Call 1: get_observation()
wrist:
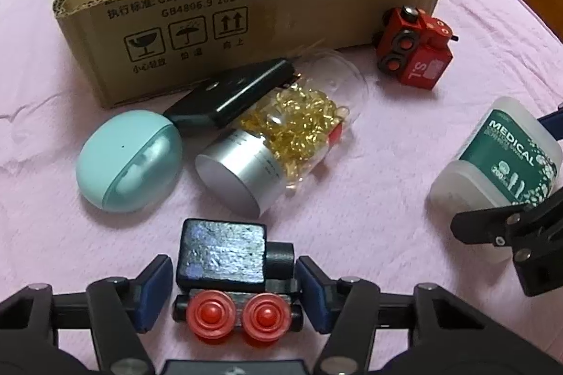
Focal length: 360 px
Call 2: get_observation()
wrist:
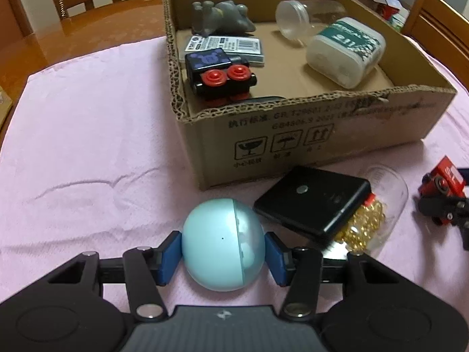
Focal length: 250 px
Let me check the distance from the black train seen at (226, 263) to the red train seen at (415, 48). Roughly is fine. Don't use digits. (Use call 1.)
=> seven inches
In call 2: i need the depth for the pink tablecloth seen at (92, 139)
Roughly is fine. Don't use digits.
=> eight inches
